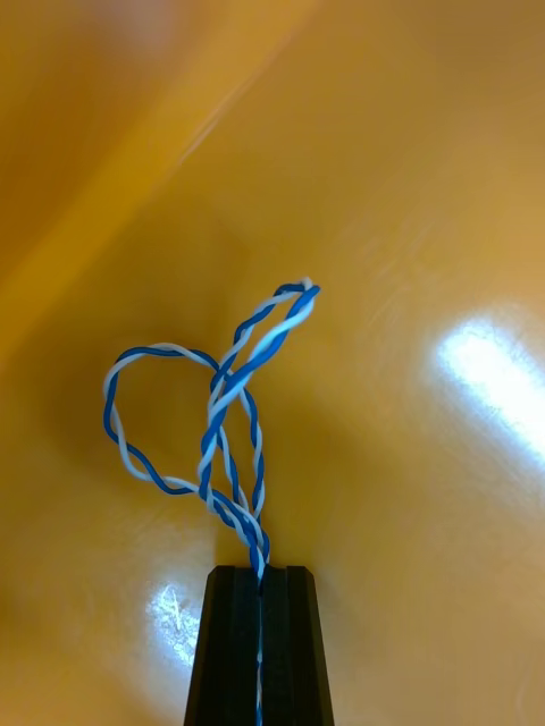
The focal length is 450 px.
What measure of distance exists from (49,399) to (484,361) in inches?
3.51

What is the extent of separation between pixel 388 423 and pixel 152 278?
0.056 m

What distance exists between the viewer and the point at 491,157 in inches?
3.12

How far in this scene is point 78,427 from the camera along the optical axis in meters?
0.095

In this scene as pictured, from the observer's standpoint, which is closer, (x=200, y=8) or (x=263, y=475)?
(x=200, y=8)

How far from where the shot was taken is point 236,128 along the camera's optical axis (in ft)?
0.262

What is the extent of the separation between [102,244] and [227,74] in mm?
38

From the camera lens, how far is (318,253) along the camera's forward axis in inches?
3.33

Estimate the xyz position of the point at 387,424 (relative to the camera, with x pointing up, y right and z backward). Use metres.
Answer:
(-0.013, 0.026, -0.092)

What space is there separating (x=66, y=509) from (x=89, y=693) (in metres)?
0.053

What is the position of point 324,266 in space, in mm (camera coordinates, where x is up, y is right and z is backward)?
(18, 12, -85)

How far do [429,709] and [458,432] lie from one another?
0.241 ft

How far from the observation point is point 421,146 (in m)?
0.079

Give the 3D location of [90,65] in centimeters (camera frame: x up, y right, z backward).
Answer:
(5.3, -3.1, -7.9)

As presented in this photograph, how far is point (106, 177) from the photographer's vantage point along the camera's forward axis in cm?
8.3

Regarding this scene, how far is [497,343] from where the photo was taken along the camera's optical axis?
0.286ft

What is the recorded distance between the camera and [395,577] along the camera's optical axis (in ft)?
0.330

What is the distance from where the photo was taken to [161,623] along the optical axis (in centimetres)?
10.6

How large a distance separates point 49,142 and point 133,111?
0.017 metres
